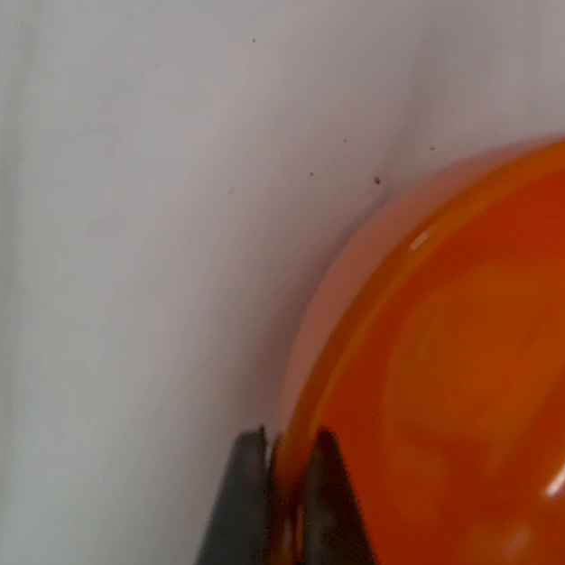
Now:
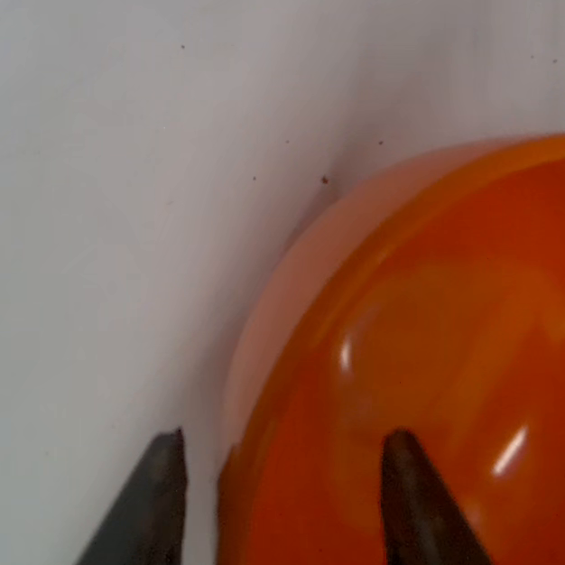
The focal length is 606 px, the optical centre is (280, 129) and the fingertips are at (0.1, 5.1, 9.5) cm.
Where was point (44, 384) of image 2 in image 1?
[100, 363]
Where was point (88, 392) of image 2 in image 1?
[142, 374]
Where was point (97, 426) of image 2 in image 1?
[144, 406]
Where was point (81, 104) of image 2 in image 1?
[154, 87]
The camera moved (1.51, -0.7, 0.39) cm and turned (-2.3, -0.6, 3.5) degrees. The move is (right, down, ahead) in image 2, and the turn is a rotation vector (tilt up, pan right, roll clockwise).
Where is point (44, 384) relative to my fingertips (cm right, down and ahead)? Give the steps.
Match in image 1: (100, 363)
Lens distortion: small
With the camera's turn undone = (100, 363) rotated by (2.3, 0.6, -3.5) degrees = (123, 345)
Shift in x = 123 − 44 = 79 px
Pixels from centre = 123 − 280 = -157 px
Depth = (focal length × move right − pixels from centre × move ahead) ÷ shift = (606 × 1.51 − (-157) × 0.39) ÷ 79 = (915.06 − (-61.23)) ÷ 79 = 976.29 ÷ 79 = 12.4 cm
Right of the camera ≈ -4.8 cm
Down from the camera ≈ 4.9 cm
Offset = (right, down, depth) − fingertips = (-4.8, 4.9, 12.4) − (0.1, 5.1, 9.5) = (-4.9, -0.2, 2.9) cm
Between the fingers? no
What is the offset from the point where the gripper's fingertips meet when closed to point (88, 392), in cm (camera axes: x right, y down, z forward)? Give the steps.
Match in image 1: (142, 374)
Lens distortion: small
With the camera's turn undone = (142, 374) rotated by (2.3, 0.6, -3.5) degrees = (165, 353)
Shift in x = 165 − 88 = 77 px
Pixels from centre = 165 − 280 = -115 px
Depth = (focal length × move right − pixels from centre × move ahead) ÷ shift = (606 × 1.51 − (-115) × 0.39) ÷ 77 = (915.06 − (-44.85)) ÷ 77 = 959.91 ÷ 77 = 12.5 cm
Right of the camera ≈ -4.0 cm
Down from the camera ≈ 5.1 cm
Offset = (right, down, depth) − fingertips = (-4.0, 5.1, 12.5) − (0.1, 5.1, 9.5) = (-4.1, 0.0, 3.0) cm
Between the fingers? no
